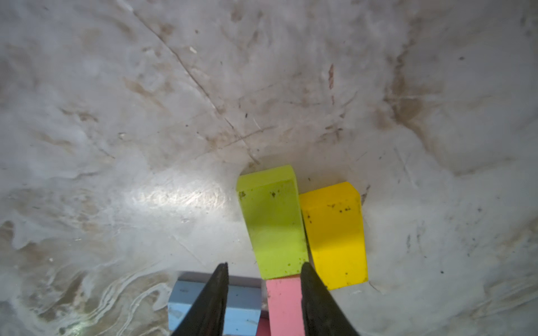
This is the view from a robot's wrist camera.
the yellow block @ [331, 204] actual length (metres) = 0.06
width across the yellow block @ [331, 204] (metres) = 0.03
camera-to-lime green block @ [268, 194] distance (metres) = 0.09
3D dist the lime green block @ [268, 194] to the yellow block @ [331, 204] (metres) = 0.03
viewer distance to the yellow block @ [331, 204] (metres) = 0.10
